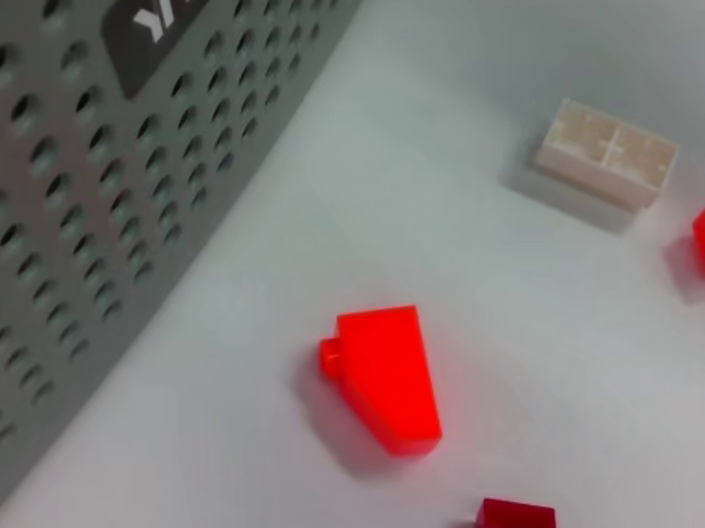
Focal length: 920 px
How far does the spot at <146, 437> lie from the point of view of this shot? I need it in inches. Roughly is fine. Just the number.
8
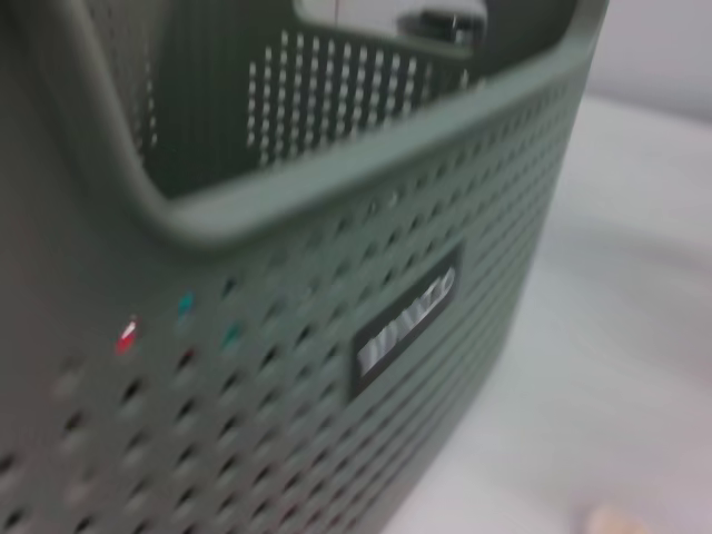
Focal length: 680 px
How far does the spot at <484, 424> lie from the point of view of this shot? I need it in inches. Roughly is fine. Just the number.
12
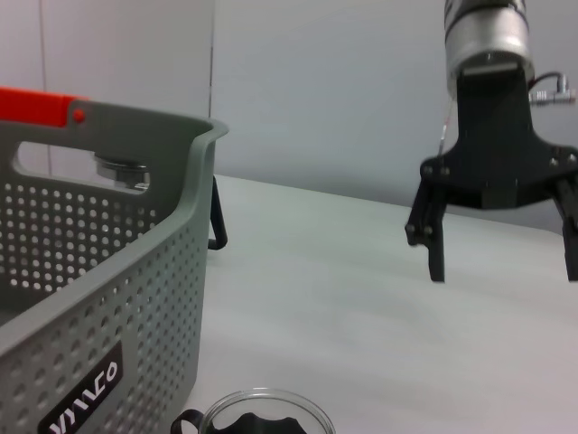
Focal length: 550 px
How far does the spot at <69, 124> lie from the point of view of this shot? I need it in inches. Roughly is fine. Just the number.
16
